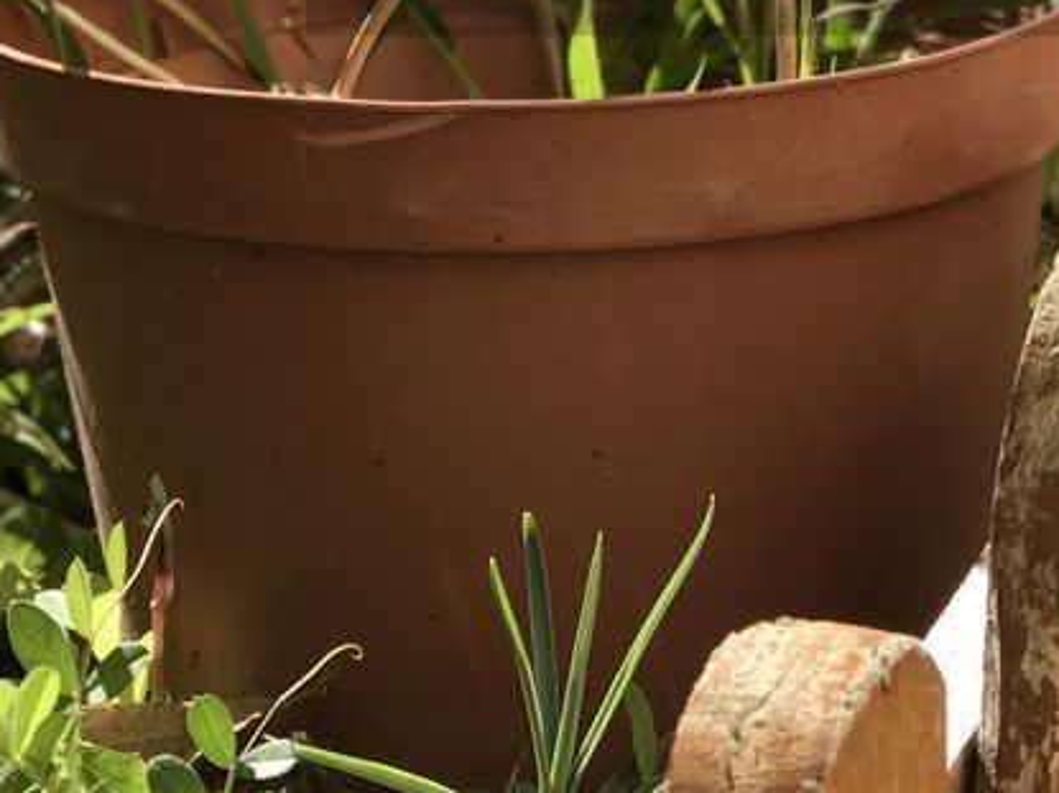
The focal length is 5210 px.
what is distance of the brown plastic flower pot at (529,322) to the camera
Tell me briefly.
The brown plastic flower pot at (529,322) has a depth from the camera of 727 mm.
